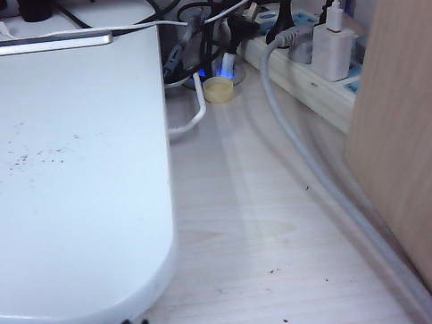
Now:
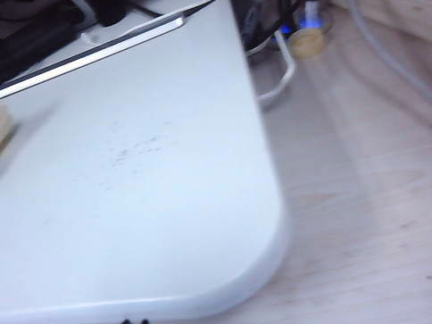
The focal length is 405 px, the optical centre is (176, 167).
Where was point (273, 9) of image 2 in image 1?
[195, 51]
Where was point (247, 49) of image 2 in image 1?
[166, 82]
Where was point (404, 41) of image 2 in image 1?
[298, 109]
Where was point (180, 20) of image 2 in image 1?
[107, 37]
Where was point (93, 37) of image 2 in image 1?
[11, 29]
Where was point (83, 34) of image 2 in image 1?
[1, 23]
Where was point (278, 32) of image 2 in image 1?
[197, 74]
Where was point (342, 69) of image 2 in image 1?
[244, 121]
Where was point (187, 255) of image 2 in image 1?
[72, 275]
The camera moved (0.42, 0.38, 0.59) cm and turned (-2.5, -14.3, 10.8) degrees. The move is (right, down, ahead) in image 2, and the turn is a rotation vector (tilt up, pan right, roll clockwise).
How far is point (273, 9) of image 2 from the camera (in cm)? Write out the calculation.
Same point in image 1: (195, 51)
Lens distortion: small
Corrected for the turn = (195, 51) rotated by (2.5, 14.3, -10.8) degrees = (275, 15)
Parallax in y = 15 − 9 = 6 px, too small to triangulate
Depth by eye ≈ 43.4 cm
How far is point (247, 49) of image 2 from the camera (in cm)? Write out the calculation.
Same point in image 1: (166, 82)
Lens distortion: small
Corrected for the turn = (166, 82) rotated by (2.5, 14.3, -10.8) degrees = (250, 55)
Parallax in y = 55 − 49 = 6 px, too small to triangulate
Depth by eye ≈ 37.6 cm
